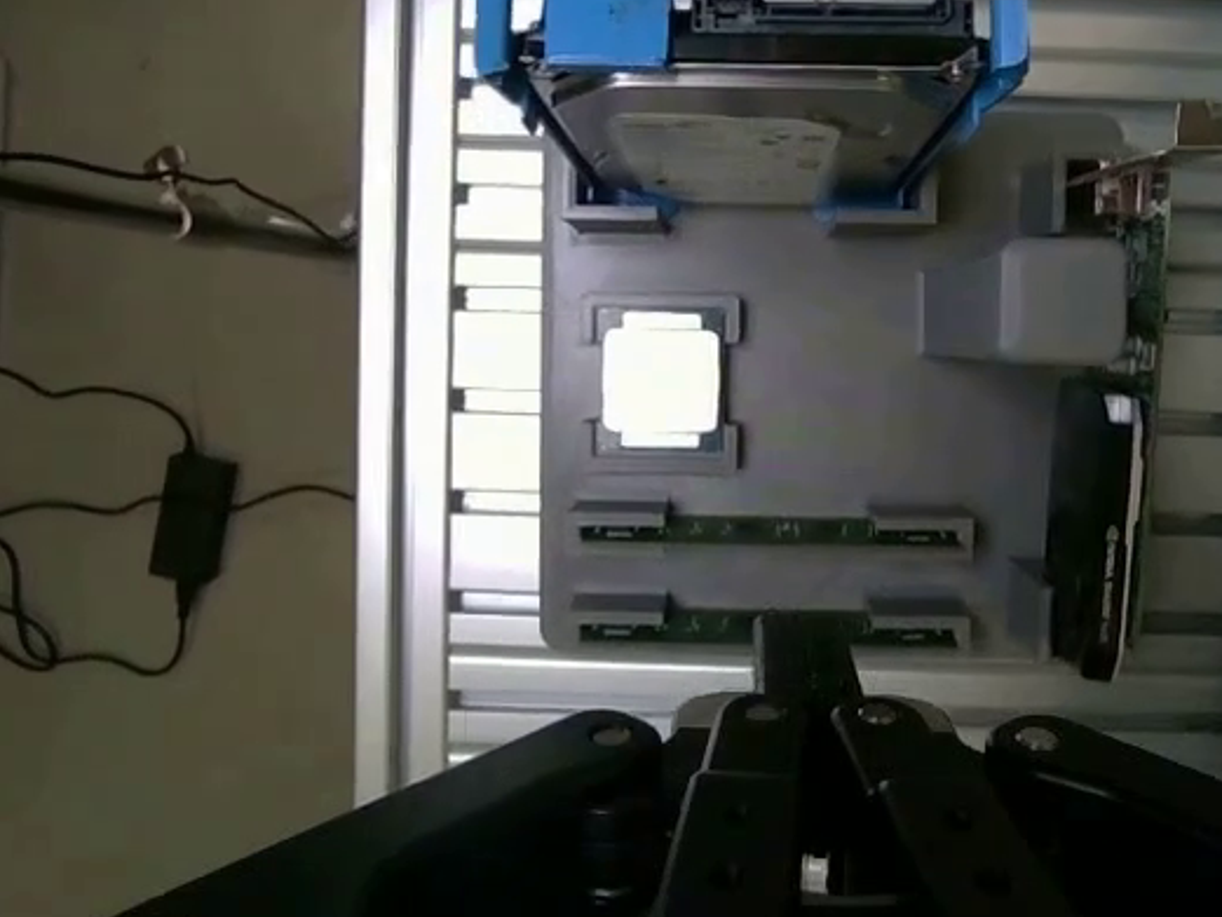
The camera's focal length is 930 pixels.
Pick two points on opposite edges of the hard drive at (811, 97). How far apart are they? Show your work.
Actual span ≈ 11.4 cm
Edge pixels: (497, 86), (994, 104)
Span in the image = √((994 − 497)² + (104 − 86)²) = 497 px
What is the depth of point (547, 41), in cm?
19.3
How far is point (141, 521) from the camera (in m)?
1.192
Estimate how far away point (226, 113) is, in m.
1.188
